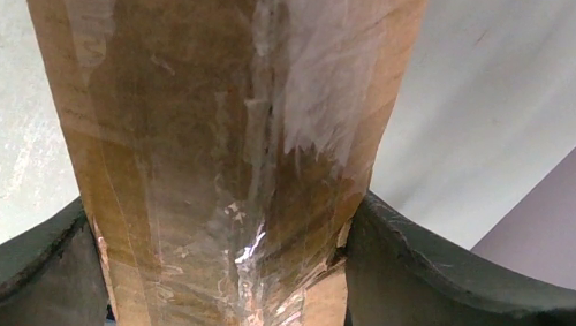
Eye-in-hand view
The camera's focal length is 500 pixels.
What's the camera's distance to the spot at pixel (403, 303)?
[A] 9 centimetres
[B] 21 centimetres
[C] 14 centimetres
A
For this image, determine the depth of the spot at pixel (182, 71).
[A] 23 centimetres
[B] 8 centimetres
[C] 5 centimetres
[D] 14 centimetres
B
How far into the scene is the spot at pixel (17, 232), counting from the camera?
[A] 31 centimetres
[B] 68 centimetres
[C] 14 centimetres
[D] 7 centimetres
A
I'd like the distance from the camera to the spot at pixel (431, 215).
[A] 14 centimetres
[B] 29 centimetres
[C] 59 centimetres
[D] 7 centimetres
C
Camera-to-spot at pixel (353, 120) range?
[A] 5 centimetres
[B] 10 centimetres
[C] 3 centimetres
[D] 1 centimetre
B
